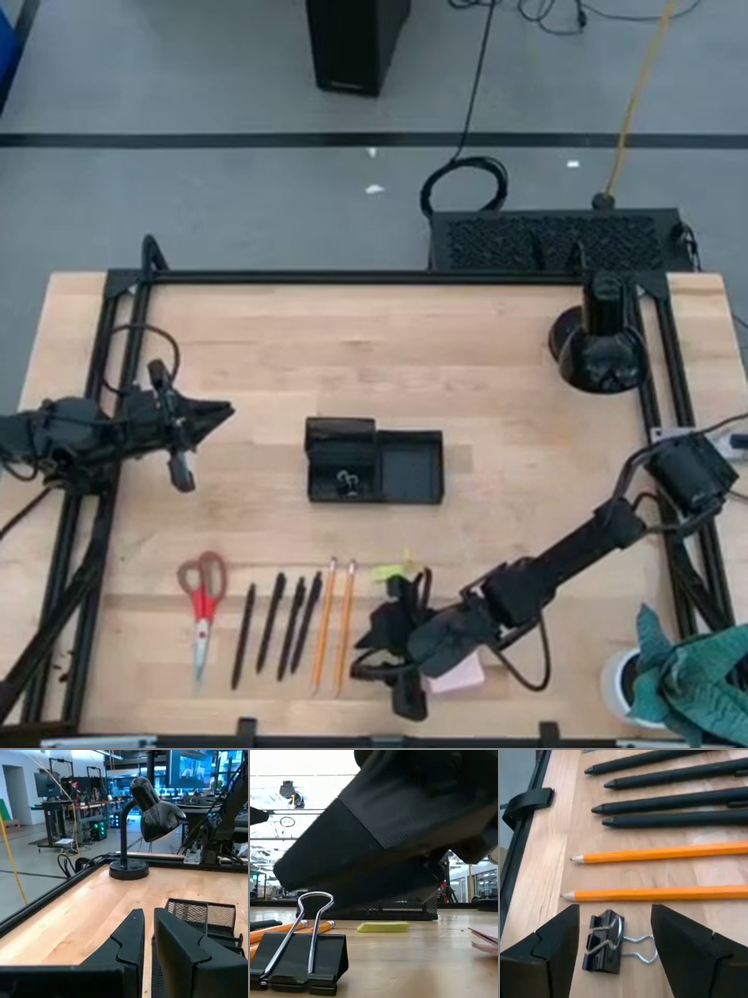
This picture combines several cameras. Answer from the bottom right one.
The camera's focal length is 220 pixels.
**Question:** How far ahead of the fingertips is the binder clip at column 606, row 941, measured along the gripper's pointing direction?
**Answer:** 0.007 m

